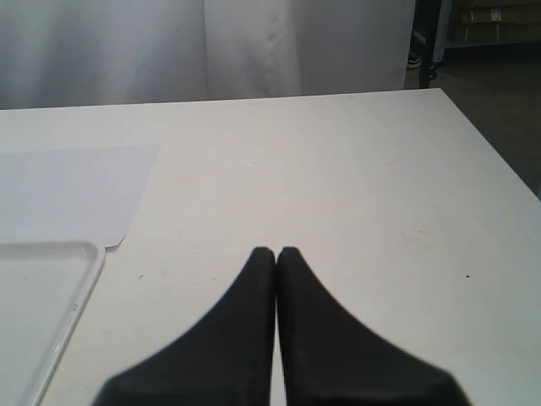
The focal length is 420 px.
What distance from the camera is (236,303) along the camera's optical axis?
0.085m

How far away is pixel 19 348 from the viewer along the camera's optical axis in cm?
30.8

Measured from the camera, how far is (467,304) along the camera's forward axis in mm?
327

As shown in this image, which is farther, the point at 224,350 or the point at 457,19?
the point at 457,19

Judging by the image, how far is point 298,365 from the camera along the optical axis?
0.060 meters

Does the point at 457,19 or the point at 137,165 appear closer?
the point at 137,165

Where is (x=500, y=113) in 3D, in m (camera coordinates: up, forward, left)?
(0.427, 2.489, -1.363)

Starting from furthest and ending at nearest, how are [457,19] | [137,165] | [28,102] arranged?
[457,19] → [28,102] → [137,165]

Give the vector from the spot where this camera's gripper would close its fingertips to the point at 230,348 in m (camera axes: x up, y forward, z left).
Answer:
(0.008, -0.053, 0.008)

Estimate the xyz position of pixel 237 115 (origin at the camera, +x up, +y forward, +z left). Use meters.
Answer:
(0.108, 0.640, 0.050)

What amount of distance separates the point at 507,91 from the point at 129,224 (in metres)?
2.978

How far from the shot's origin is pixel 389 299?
33.4 cm

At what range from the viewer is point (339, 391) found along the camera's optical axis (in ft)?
0.167

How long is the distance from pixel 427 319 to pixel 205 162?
316 millimetres

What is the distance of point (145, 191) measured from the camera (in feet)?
1.560

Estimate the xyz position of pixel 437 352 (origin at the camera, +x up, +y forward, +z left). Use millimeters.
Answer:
(-116, 294, -117)

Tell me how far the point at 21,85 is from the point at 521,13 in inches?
140.84

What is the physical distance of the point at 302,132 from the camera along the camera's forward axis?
1.914 ft

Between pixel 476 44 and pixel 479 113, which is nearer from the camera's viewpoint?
pixel 479 113

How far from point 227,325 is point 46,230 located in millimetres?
410

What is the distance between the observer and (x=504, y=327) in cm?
30.8

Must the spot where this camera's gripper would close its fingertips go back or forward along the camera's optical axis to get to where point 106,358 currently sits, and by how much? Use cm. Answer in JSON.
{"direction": "forward", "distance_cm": 18.0}

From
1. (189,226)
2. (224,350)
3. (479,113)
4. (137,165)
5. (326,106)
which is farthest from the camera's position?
(479,113)

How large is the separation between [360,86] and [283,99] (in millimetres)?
336

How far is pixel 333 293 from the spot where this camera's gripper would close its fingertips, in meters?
0.233

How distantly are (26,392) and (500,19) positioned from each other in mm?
3766

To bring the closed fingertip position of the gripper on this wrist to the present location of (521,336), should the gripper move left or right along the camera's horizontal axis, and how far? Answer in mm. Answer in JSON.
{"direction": "right", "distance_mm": 179}
